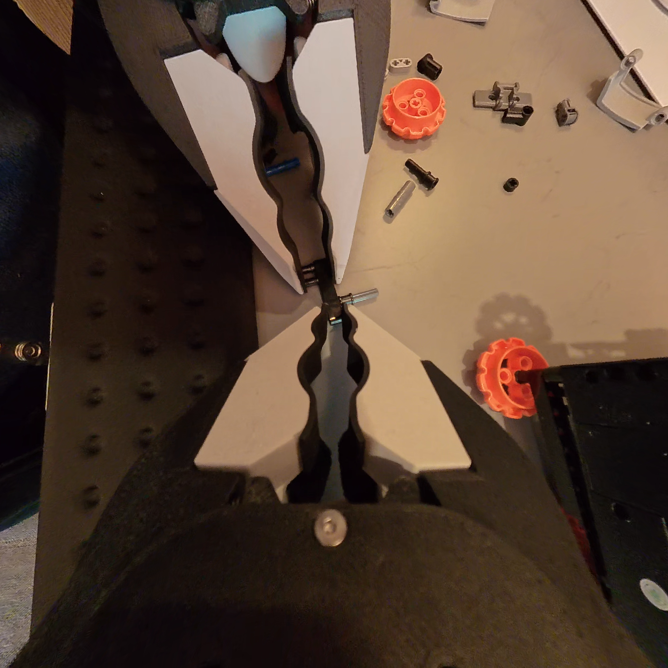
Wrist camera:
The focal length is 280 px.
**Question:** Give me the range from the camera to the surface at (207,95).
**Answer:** 0.10 metres

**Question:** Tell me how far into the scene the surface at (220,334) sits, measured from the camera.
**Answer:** 0.14 metres

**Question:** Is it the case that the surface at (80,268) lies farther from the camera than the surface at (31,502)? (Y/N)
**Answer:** N

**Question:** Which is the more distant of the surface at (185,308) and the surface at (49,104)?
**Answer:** the surface at (49,104)

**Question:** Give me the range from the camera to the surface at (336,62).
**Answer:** 0.10 metres

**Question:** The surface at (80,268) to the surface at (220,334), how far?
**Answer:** 0.08 metres

